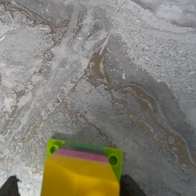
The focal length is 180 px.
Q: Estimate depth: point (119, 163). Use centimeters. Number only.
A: 15.0
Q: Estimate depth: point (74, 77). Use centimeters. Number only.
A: 16.9
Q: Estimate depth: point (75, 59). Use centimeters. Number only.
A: 17.1
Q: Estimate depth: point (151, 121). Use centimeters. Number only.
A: 16.7
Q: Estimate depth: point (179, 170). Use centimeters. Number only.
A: 16.3
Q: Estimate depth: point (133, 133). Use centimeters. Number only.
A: 16.5
